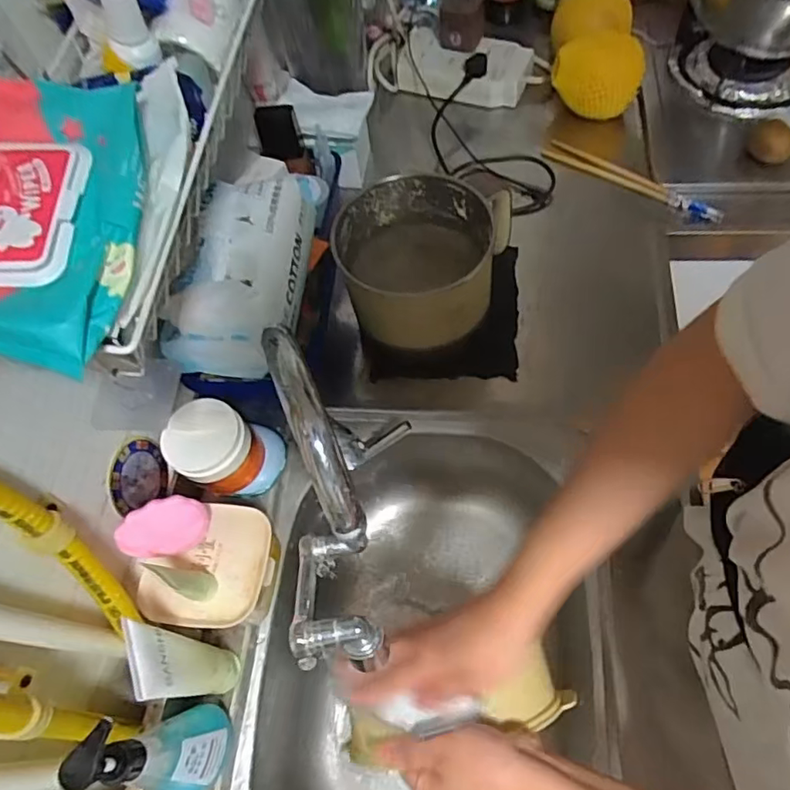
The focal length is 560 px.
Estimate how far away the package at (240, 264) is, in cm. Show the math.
Endpoints: (282, 172), (238, 380)
True size ≈ 20.4 cm
Size in the image = √((282 − 238)² + (380 − 172)²) = 213 px
Depth = focal length × true size ÷ size in the image = 560 × 20.4 ÷ 213 = 53.6 cm
